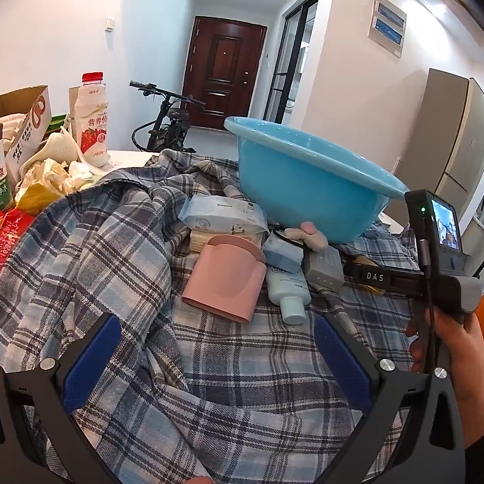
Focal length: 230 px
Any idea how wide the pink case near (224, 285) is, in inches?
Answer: Approximately 2.4 inches.
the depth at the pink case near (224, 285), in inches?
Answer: Roughly 7.5 inches.
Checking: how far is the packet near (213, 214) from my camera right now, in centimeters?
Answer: I'd say 22.7 centimeters.
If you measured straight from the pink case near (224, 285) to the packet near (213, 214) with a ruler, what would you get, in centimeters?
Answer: About 7.5 centimeters, straight-line.
